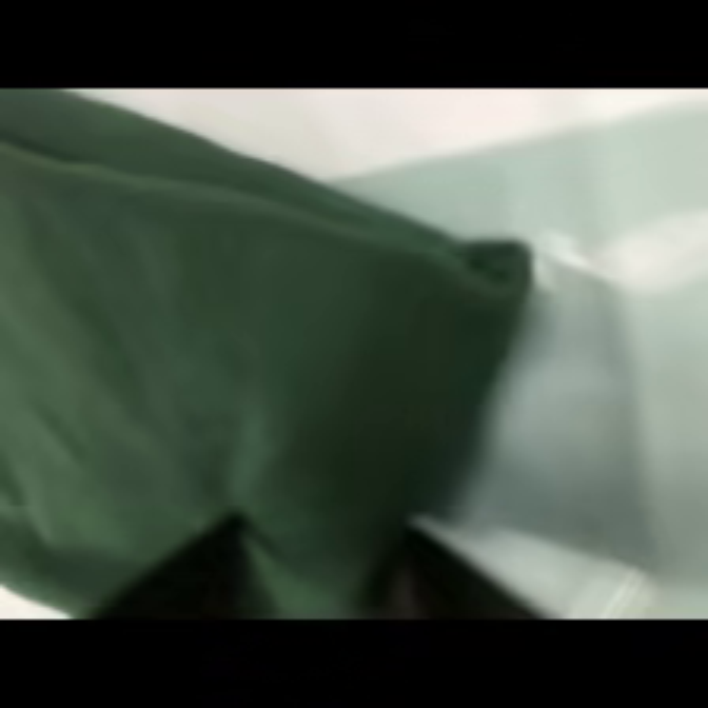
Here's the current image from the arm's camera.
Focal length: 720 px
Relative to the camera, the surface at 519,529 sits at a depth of 167 millimetres.
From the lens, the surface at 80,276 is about 201 millimetres away.
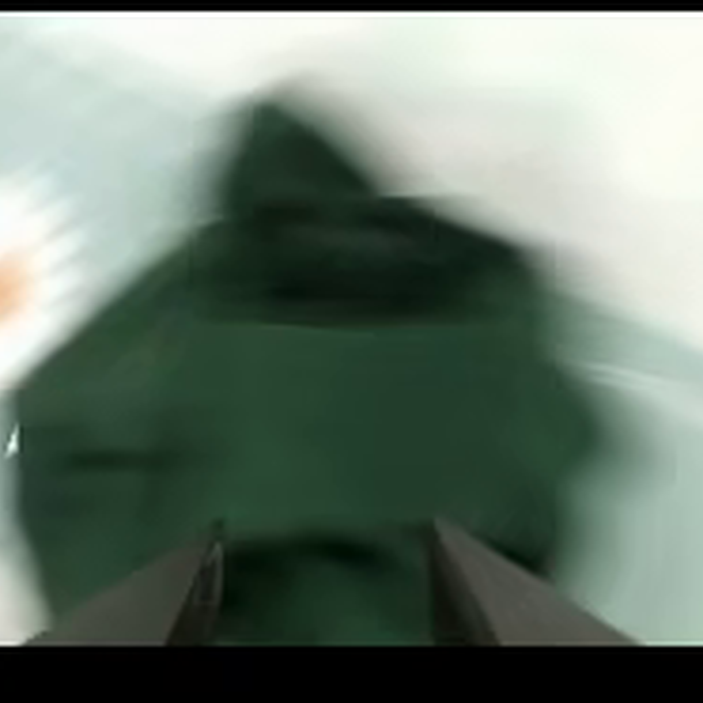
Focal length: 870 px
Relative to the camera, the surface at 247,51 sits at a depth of 397 millimetres.
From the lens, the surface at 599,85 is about 317 millimetres away.
